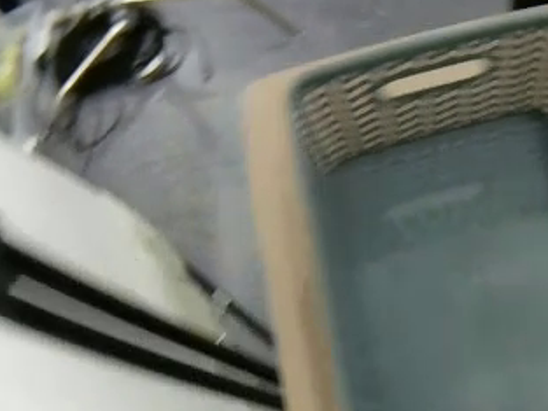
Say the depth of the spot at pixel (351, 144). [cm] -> 53.4
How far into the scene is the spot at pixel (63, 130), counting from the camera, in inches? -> 74.9
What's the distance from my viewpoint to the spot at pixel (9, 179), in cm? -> 123.3
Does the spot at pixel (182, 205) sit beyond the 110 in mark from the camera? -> No
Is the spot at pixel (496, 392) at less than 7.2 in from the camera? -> No
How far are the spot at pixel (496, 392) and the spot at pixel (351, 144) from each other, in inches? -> 9.3
